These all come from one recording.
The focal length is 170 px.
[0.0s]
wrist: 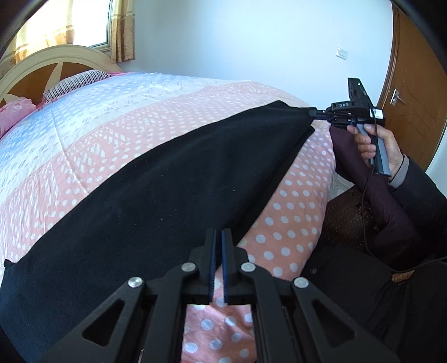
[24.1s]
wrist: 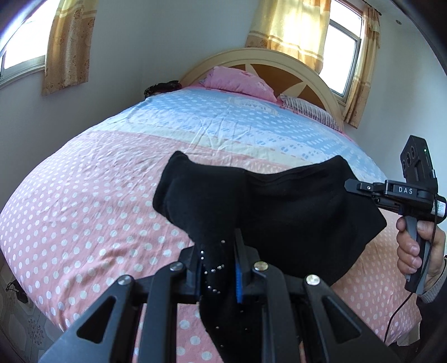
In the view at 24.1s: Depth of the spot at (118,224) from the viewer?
about 190 millimeters
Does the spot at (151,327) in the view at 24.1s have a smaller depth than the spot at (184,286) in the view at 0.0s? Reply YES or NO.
YES
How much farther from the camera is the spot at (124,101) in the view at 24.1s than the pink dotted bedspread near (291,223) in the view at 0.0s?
1212 millimeters
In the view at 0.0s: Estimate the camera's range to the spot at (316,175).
about 259 millimeters
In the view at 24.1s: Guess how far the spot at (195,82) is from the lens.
about 1546 millimeters
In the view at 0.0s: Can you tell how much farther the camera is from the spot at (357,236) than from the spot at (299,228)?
about 234 millimeters
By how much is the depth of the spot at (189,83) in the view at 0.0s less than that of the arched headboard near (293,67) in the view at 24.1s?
671 millimeters
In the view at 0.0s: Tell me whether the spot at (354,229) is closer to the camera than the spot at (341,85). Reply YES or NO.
YES
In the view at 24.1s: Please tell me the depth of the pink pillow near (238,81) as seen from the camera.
about 1159 millimeters
